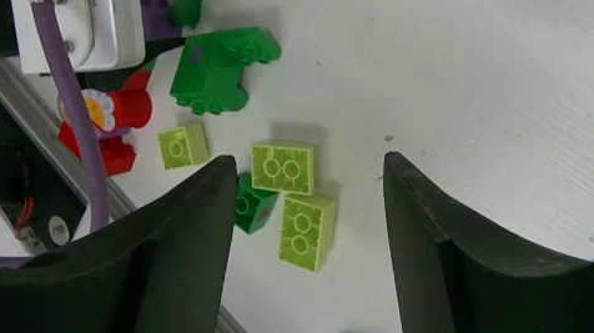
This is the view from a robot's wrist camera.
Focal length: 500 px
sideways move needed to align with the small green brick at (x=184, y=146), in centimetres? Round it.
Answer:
10 cm to the left.
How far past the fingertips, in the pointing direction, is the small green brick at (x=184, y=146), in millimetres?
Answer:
136 mm.
